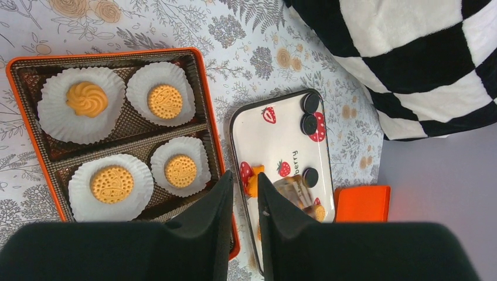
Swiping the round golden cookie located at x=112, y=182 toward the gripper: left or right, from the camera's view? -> right
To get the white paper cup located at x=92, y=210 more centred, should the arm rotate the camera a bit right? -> no
